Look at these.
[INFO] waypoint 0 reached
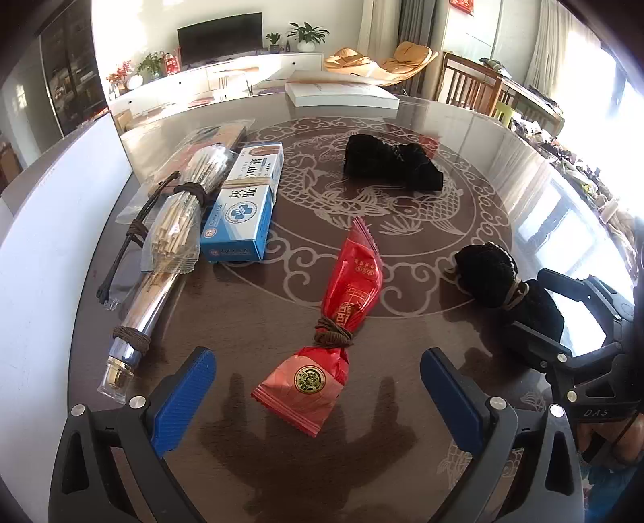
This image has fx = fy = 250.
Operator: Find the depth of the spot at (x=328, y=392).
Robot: 10.5 centimeters.
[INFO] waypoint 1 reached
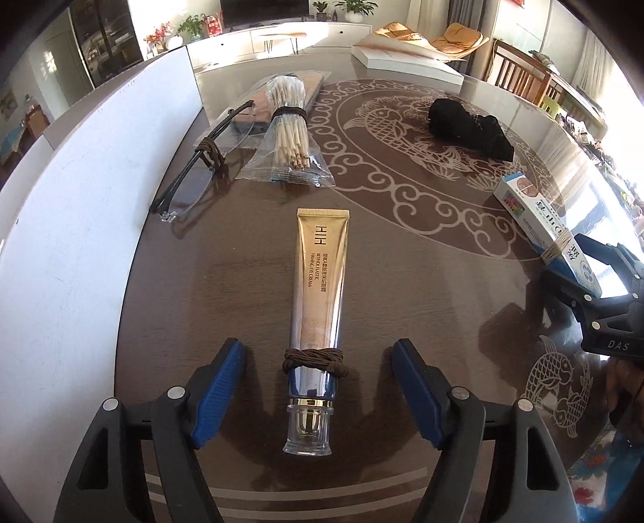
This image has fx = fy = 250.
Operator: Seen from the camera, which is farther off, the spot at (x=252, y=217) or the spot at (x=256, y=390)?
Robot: The spot at (x=252, y=217).
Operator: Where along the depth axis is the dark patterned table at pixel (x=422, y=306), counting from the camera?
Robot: 13.4 centimeters.
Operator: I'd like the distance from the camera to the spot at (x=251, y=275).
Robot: 14.4 centimeters.
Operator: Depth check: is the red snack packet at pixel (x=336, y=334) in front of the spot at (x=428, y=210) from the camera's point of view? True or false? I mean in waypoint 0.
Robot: True.
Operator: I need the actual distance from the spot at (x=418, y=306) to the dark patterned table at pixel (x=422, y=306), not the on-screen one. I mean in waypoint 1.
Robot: 0.3 centimeters.
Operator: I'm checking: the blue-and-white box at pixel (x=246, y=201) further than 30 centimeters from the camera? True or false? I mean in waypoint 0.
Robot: False.
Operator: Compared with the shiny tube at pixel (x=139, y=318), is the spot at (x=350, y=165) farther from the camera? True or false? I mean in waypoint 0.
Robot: True.
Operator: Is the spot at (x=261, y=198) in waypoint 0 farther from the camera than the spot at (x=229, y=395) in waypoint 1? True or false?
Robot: True.
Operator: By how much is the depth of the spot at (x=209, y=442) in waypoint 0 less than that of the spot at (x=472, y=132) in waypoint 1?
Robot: 7.9 centimeters.
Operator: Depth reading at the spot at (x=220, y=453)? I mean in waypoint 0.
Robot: 10.7 centimeters.
